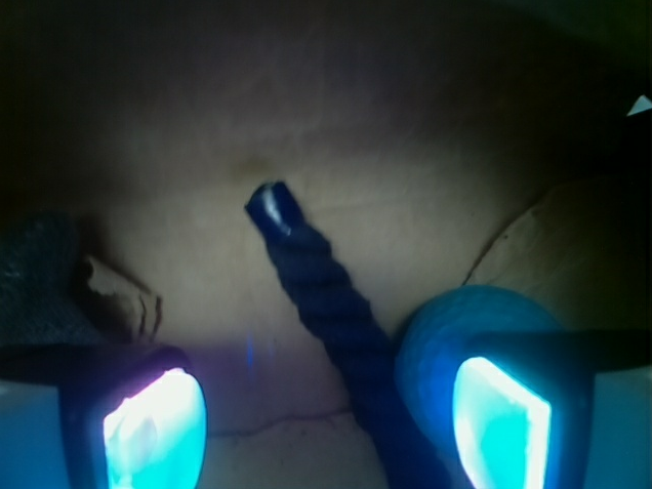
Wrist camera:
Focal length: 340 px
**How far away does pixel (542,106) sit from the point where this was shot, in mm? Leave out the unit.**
92

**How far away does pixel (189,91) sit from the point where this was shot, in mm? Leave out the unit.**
80

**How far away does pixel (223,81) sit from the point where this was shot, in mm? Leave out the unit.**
80

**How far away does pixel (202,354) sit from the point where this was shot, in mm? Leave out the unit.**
95

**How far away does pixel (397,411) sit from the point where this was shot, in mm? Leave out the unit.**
91

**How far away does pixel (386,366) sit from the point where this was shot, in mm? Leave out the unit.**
92

